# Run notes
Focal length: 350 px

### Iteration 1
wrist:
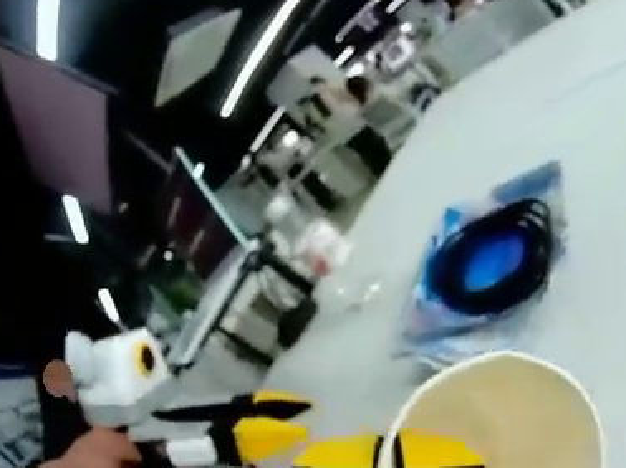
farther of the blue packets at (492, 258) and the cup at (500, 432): The blue packets
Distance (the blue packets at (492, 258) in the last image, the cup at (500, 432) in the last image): 19.7cm

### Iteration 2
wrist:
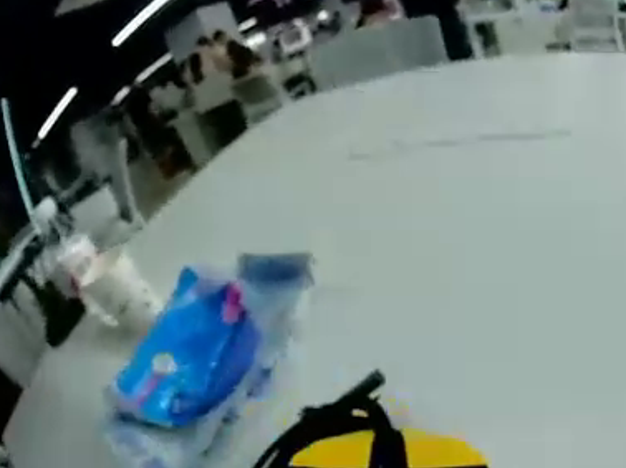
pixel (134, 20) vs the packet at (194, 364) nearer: The packet at (194, 364)
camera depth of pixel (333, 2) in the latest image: 303.0cm
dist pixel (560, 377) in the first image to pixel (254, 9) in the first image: 421.9cm
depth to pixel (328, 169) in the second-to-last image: 439.2cm
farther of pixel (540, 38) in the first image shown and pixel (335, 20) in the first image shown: Pixel (335, 20) in the first image shown
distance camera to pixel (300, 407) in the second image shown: 19.4cm
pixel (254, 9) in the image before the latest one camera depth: 332.8cm
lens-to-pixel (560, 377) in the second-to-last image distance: 8.7cm
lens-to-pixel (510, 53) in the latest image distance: 237.3cm
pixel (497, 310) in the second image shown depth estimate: 19.0cm
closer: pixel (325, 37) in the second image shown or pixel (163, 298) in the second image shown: Pixel (163, 298) in the second image shown
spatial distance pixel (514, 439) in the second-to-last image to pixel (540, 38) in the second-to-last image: 100.5cm
